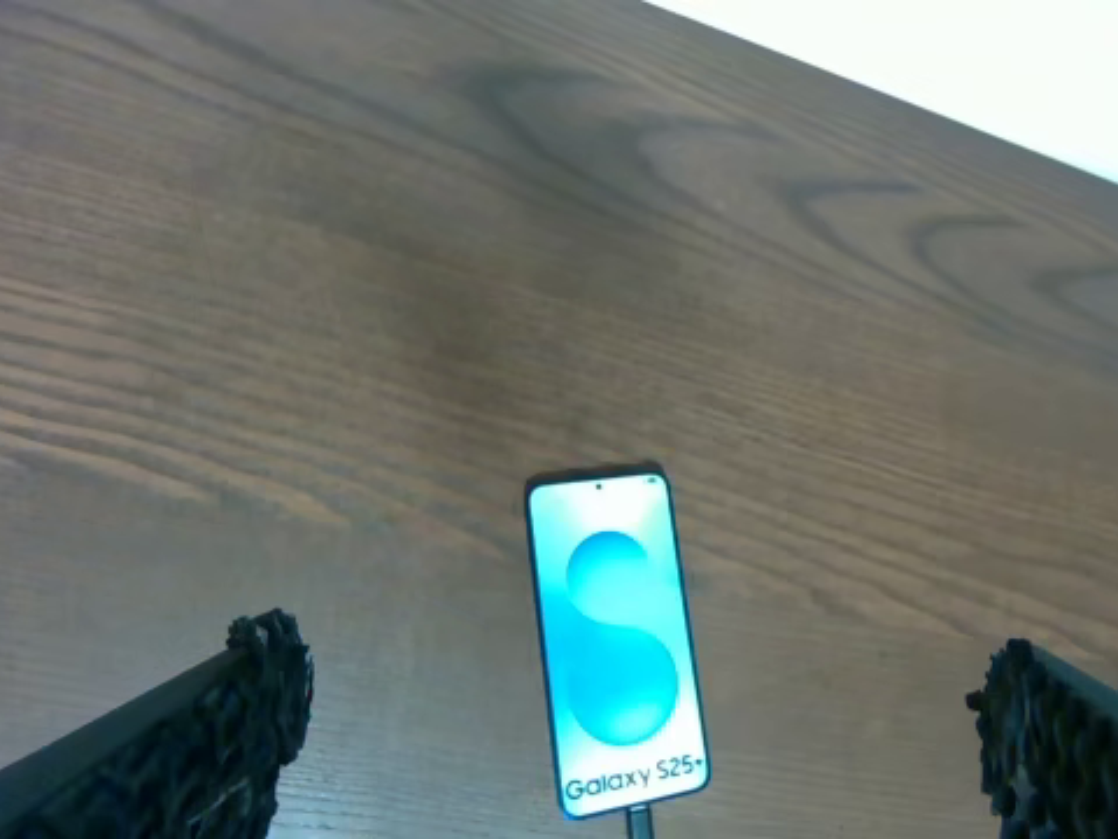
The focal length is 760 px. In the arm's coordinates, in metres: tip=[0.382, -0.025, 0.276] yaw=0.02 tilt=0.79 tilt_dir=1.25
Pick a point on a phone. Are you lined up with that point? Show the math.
Phone: at (630, 749)
Where the gripper would land if lowered vertically: (449, 646)
Error right in the picture ≈ 0.087 m
Error up in the picture ≈ -0.046 m
Picture right, in the arm's axes = (cos(yaw), sin(yaw)) = (cos(0.02), sin(0.02)) = (1.000, 0.020)
Picture up, in the arm's axes = (-sin(yaw), cos(yaw)) = (-0.020, 1.000)
Move = error right × picture right + error up × picture up = 0.087 × (1.000, 0.020) + (-0.046) × (-0.020, 1.000) = (0.088, -0.044) m
Target = tip + move = (0.382, -0.025) + (0.088, -0.044) = (0.470, -0.069) m
Length of the move = √(0.088² + (-0.044)²) = 0.098 m
Lined up (within 0.02 m)? 0.098 ≥ 0.02, so no
